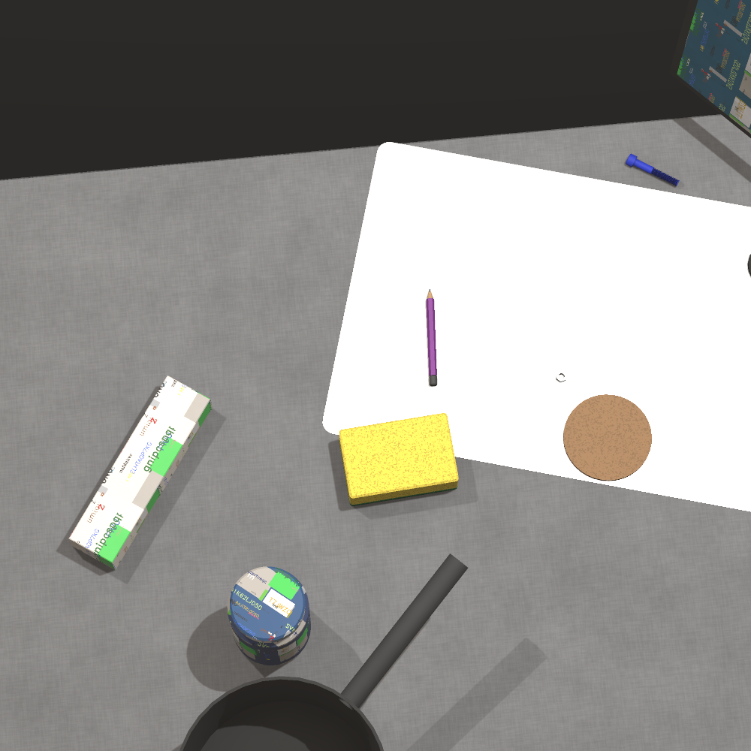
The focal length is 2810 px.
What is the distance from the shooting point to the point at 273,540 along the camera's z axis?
278.9 cm

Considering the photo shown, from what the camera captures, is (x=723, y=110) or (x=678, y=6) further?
(x=678, y=6)

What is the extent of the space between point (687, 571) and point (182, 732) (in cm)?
52.3

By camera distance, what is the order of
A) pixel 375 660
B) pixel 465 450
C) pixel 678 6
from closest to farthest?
pixel 375 660 < pixel 465 450 < pixel 678 6

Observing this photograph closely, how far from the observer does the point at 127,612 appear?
109.04 inches

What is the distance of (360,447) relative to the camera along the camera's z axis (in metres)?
2.775

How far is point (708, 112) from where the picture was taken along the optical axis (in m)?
3.705

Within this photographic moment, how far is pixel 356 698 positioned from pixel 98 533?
1.041 feet

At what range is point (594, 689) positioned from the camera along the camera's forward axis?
275.1 cm

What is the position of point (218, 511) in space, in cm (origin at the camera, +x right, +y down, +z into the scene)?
(-15.6, 13.5, 279.7)

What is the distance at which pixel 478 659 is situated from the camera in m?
2.758

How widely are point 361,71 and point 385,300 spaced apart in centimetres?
66.1

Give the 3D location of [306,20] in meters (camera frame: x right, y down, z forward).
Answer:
(-0.081, -0.414, 3.275)

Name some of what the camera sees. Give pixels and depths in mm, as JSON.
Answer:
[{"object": "box", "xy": [140, 472], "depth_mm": 2770}, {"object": "jar", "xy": [269, 616], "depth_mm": 2640}]

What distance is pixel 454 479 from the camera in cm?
276.7

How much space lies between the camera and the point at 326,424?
282.1 cm

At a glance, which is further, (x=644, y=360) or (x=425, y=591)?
(x=644, y=360)

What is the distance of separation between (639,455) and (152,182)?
0.573 metres
